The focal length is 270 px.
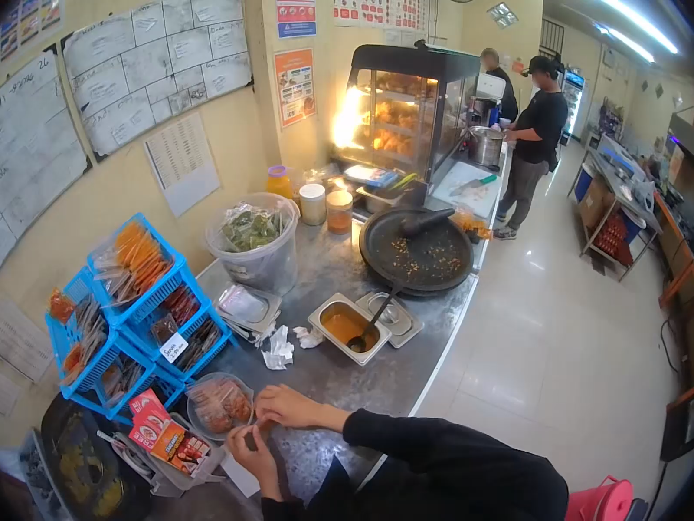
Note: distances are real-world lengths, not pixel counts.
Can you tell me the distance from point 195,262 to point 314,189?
508 millimetres

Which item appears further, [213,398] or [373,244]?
[373,244]

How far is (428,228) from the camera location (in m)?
0.900

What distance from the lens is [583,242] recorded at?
1933 millimetres

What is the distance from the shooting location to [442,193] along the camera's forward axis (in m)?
1.121

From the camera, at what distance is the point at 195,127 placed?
25.94 inches

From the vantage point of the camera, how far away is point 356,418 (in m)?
0.416

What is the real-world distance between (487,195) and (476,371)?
1.009 meters

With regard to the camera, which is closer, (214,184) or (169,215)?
(169,215)

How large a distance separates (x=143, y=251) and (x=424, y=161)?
95.2 centimetres

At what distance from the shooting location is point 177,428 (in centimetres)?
42.0

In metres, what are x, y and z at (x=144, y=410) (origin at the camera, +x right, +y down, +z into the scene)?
(-0.445, 0.336, 0.394)

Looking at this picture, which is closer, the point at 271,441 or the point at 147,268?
the point at 147,268

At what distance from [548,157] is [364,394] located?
6.893ft

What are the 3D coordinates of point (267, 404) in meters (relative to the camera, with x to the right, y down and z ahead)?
(-0.150, 0.276, 0.444)

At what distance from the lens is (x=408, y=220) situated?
89.2 cm

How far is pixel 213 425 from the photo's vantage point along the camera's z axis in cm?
47.4

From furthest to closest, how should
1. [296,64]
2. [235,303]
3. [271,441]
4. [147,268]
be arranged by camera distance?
[296,64] → [235,303] → [271,441] → [147,268]

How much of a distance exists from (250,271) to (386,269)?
1.271 feet

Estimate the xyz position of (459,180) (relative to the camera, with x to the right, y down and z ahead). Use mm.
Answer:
(549, -388, 1189)

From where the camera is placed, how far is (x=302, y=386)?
0.602 meters

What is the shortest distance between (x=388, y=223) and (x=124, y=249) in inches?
30.98

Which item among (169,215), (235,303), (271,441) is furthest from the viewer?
(169,215)
